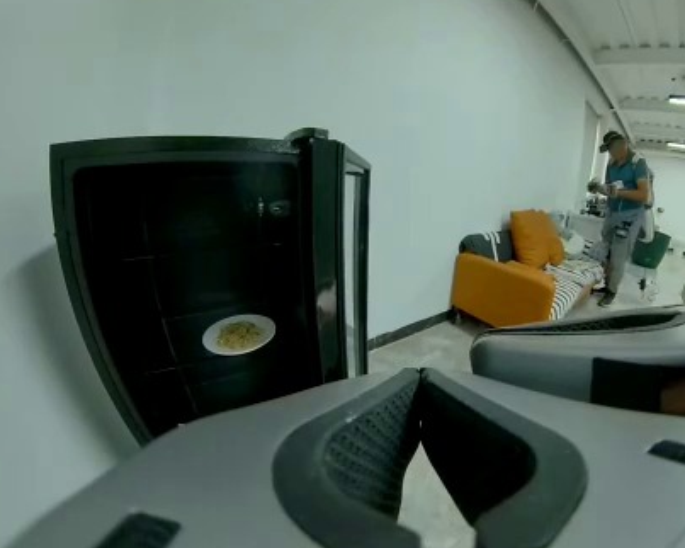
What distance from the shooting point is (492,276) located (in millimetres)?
1419

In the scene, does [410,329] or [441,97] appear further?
[410,329]

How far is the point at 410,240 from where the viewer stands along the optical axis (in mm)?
1425

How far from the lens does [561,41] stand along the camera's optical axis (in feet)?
4.531

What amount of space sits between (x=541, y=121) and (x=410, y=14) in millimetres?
1581

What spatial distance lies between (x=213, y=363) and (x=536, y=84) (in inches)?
111.46

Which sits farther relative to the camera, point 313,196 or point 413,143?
point 413,143

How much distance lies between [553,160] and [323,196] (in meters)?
2.719

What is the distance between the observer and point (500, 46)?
1.191 metres

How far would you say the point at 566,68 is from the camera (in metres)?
1.529

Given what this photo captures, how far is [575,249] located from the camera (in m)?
1.790

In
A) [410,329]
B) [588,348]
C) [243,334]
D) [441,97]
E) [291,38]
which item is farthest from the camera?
[410,329]

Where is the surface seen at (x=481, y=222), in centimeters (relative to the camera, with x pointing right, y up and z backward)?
(98.8, 37.0, -162.7)

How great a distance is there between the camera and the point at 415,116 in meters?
1.178

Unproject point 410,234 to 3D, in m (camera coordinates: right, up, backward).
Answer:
(0.379, 0.227, -1.408)

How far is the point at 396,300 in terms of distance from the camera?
152.4 cm

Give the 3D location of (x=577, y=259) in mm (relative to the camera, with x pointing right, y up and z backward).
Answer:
(2154, 89, -1742)

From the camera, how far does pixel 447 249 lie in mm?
1566

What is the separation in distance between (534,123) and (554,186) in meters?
0.812

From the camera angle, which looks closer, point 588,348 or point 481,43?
point 588,348

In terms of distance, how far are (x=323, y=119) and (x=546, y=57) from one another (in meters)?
2.349

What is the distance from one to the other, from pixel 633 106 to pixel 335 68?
509.3 cm

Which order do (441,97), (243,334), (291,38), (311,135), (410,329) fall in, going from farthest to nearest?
(410,329)
(441,97)
(291,38)
(243,334)
(311,135)
